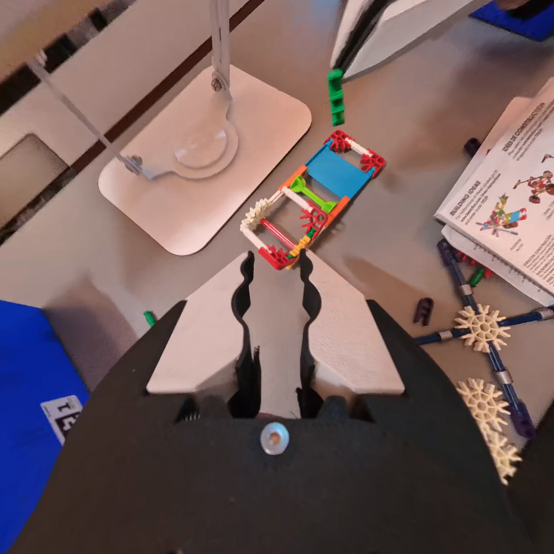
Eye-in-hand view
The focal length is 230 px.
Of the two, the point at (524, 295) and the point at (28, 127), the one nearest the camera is the point at (524, 295).
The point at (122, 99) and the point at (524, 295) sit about 0.495 meters from each other.
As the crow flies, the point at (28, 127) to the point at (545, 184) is 0.584 meters.
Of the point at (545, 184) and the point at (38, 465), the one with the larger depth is the point at (545, 184).
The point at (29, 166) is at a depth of 0.296 meters.
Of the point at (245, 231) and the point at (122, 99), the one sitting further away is the point at (122, 99).
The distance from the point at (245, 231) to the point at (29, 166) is 0.317 meters.
